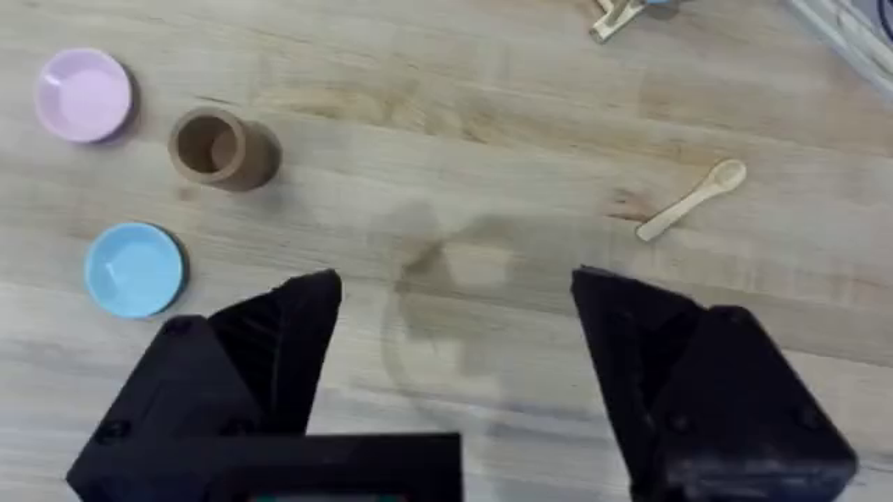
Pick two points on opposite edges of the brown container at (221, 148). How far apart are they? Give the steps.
Physical size ≈ 5.5 cm
Edges: (214, 186), (233, 115)
Size in pixels = √((233 - 214)² + (186 - 115)²) = 73 px
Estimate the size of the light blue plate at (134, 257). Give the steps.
Physical size ≈ 8.1 cm
Edges: (85, 270), (183, 270)
Size in pixels = 183 - 85 = 98 px
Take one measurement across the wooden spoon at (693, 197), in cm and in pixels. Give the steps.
Physical size ≈ 11.1 cm
Edges: (638, 235), (744, 164)
Size in pixels = √((744 - 638)² + (235 - 164)²) = 128 px
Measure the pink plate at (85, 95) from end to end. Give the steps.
Physical size ≈ 7.9 cm
Edges: (36, 95), (131, 95)
Size in pixels = 131 - 36 = 95 px
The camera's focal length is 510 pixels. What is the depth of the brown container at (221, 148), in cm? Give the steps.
Depth = focal length × physical size / size in pixels = 510 × 5.5 / 73 = 38.4 cm
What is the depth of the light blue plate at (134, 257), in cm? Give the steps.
Depth = focal length × physical size / size in pixels = 510 × 8.1 / 98 = 42.2 cm
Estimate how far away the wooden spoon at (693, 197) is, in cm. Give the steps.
Depth = focal length × physical size / size in pixels = 510 × 11.1 / 128 = 44.2 cm
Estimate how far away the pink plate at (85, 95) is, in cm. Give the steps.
Depth = focal length × physical size / size in pixels = 510 × 7.9 / 95 = 42.4 cm
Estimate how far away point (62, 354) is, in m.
0.432
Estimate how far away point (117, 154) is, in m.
0.435
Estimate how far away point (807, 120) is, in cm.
45.0
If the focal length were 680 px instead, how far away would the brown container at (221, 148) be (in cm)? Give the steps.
Depth = focal length × physical size / size in pixels = 680 × 5.5 / 73 = 51.2 cm
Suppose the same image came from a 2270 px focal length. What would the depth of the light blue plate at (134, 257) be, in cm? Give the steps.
Depth = focal length × physical size / size in pixels = 2270 × 8.1 / 98 = 187.6 cm
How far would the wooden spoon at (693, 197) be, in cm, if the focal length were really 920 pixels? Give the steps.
Depth = focal length × physical size / size in pixels = 920 × 11.1 / 128 = 79.8 cm
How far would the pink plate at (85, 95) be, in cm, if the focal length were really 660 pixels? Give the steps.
Depth = focal length × physical size / size in pixels = 660 × 7.9 / 95 = 54.9 cm
